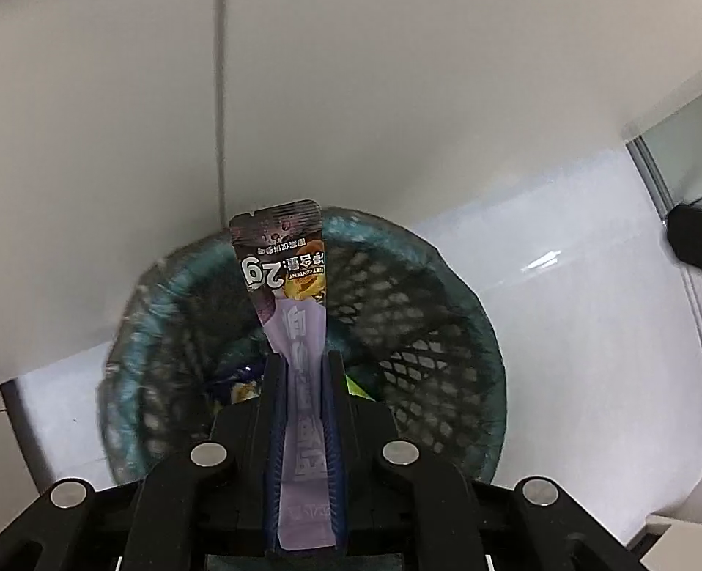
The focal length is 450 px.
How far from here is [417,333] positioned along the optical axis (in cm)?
40.0

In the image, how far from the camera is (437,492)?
6.9cm

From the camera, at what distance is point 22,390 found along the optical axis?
62.3cm

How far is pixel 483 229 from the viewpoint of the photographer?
3.143 feet

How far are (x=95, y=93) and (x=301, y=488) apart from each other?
15.2 cm

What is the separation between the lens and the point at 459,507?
0.216ft

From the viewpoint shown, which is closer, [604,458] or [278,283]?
[278,283]

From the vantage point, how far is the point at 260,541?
2.56 inches

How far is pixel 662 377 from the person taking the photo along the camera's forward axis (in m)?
1.050

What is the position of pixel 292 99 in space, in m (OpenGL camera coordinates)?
(-0.028, 0.092, -0.209)

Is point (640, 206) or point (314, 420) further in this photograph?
point (640, 206)

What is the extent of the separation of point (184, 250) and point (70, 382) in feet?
1.811

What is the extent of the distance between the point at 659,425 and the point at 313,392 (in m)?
1.323

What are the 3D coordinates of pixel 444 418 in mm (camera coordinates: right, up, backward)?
(84, -117, -382)

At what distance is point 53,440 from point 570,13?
887 millimetres

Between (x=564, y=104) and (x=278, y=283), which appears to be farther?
(x=564, y=104)

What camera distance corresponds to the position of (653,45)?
325 millimetres

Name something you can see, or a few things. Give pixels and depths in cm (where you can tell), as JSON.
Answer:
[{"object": "mesh wastebasket", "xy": [423, 339]}, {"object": "slim purple snack sachet", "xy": [287, 288], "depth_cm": 13.0}]
